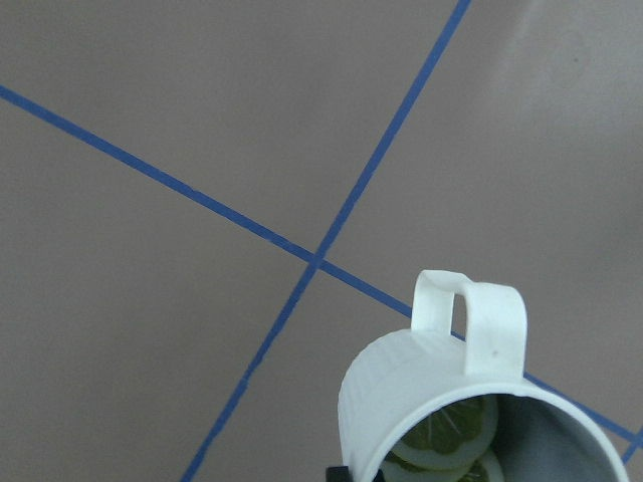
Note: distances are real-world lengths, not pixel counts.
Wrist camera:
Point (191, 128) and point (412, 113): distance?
8.0 inches
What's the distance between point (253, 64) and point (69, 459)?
16.4 inches
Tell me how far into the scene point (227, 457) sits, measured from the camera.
18.3 inches
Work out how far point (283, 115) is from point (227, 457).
13.3 inches
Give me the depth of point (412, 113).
17.0 inches
